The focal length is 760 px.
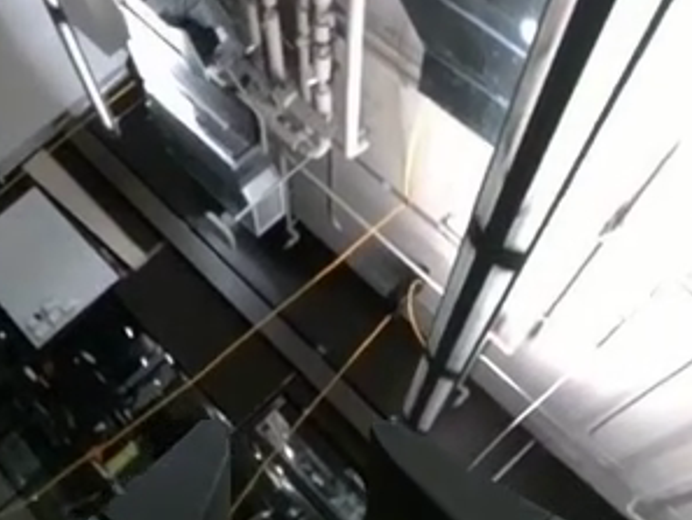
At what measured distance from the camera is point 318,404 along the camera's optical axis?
497.2 centimetres

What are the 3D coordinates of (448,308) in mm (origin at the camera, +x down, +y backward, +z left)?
(199, -3067, -387)

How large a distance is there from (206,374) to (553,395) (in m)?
2.15

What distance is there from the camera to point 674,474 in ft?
13.82

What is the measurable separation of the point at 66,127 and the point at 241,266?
1677 millimetres

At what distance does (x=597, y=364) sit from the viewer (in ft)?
13.32

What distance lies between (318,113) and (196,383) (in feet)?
6.29

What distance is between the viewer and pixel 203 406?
478.3cm

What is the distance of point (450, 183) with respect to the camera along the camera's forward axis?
3971 mm

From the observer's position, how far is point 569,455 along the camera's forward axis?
193.17 inches

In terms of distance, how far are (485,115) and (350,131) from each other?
5.436 ft

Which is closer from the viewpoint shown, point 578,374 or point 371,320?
point 578,374

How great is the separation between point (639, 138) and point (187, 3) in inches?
96.33

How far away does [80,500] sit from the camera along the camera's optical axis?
4278 mm

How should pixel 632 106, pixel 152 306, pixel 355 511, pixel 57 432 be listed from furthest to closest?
pixel 152 306
pixel 355 511
pixel 57 432
pixel 632 106

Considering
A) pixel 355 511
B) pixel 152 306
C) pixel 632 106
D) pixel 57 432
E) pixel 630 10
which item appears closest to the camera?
pixel 630 10

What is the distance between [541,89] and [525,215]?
1.607 ft

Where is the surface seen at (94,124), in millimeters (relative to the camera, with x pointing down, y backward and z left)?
(-1013, -5528, 1891)

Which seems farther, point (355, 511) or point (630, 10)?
point (355, 511)

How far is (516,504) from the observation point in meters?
0.08

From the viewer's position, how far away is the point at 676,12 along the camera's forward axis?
63.00 inches

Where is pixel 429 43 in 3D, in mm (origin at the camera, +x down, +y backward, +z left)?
(-654, -2428, -240)
